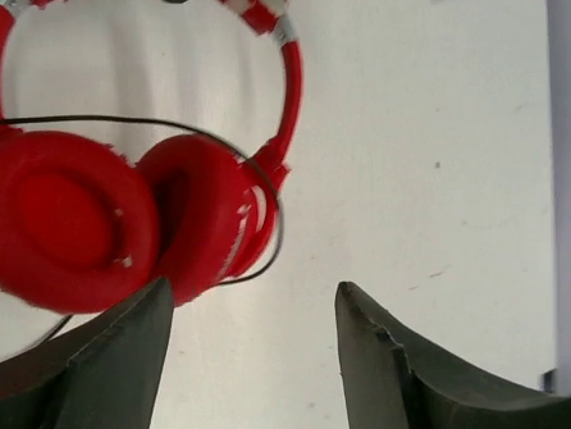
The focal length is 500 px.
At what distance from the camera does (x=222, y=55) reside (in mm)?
380

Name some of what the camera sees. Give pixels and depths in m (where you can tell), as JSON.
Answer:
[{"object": "ear cups", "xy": [58, 222], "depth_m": 0.220}, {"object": "loose cable", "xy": [122, 121]}]

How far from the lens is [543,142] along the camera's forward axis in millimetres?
619

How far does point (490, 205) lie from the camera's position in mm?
561

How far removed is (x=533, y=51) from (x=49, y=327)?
0.594 metres

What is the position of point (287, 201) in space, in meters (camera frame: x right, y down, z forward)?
(0.001, -0.010, 0.412)

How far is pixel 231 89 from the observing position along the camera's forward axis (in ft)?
1.259

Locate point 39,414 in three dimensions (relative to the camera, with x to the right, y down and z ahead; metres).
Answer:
(-0.032, 0.026, 0.064)

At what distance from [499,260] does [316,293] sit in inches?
10.30

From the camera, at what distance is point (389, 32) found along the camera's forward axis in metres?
0.477

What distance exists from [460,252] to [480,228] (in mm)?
43

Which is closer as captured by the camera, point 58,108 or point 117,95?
point 58,108

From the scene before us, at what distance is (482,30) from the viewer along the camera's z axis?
552 mm

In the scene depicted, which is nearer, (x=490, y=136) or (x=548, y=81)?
(x=490, y=136)

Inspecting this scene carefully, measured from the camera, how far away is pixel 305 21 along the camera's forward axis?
42.2 cm

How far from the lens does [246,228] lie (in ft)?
0.805

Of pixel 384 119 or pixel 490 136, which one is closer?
pixel 384 119

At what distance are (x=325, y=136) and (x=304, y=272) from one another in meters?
0.117
